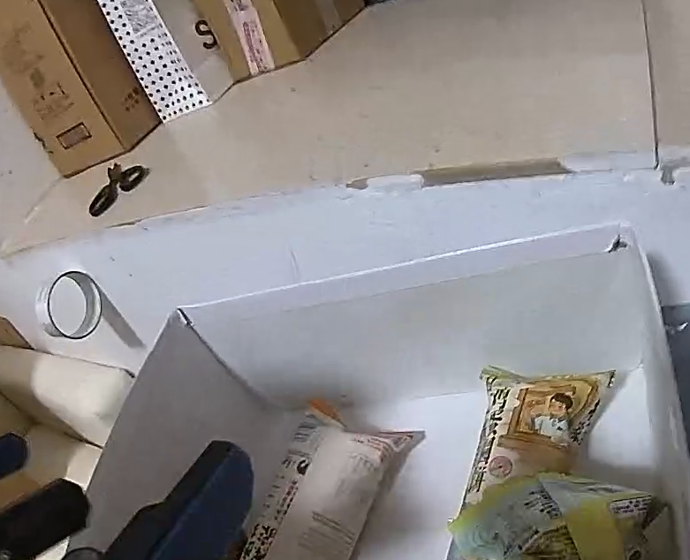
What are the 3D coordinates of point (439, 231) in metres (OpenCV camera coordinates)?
(0.061, -0.031, 0.347)

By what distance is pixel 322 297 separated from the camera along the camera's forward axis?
0.31 metres

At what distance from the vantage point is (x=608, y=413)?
0.28 meters

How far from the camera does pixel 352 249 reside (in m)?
0.40

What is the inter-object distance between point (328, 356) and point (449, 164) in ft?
0.46

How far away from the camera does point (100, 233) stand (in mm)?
546

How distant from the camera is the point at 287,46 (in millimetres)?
664

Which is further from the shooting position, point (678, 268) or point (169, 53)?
point (169, 53)

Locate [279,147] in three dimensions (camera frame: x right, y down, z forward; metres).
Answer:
(-0.060, -0.115, 0.465)

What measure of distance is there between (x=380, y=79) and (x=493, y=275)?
0.30 meters

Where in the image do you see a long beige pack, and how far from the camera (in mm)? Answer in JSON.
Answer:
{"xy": [535, 422], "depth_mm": 248}

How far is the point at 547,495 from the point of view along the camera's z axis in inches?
7.68

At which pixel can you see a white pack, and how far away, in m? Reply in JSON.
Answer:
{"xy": [306, 537], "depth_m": 0.276}

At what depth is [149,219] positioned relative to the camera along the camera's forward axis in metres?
0.49

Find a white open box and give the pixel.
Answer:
[677, 475]

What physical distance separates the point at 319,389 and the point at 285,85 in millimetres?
392

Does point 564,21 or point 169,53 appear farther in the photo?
point 169,53

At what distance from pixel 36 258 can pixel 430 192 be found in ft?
1.95

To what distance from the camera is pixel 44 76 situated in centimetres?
68.7

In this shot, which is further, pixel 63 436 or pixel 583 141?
pixel 63 436
